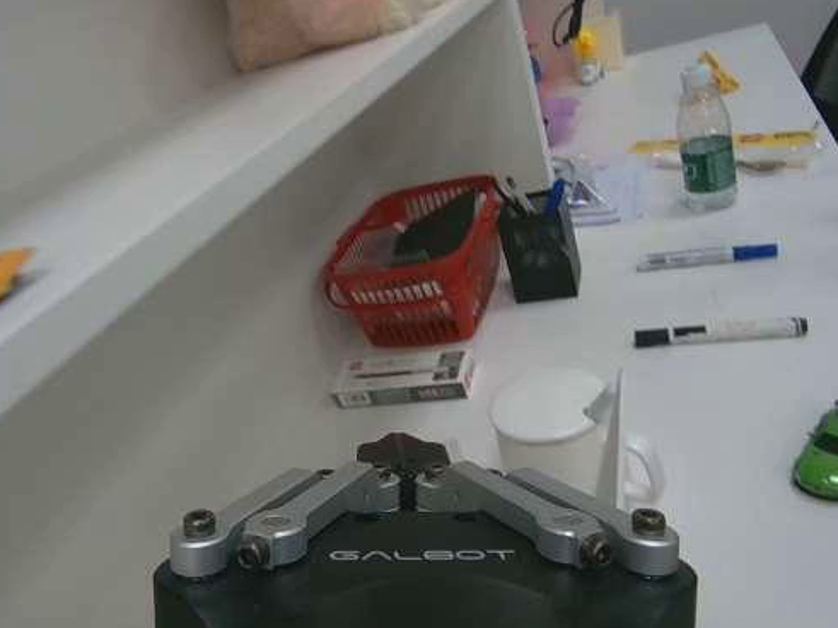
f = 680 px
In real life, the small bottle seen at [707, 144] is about 0.173 meters long.
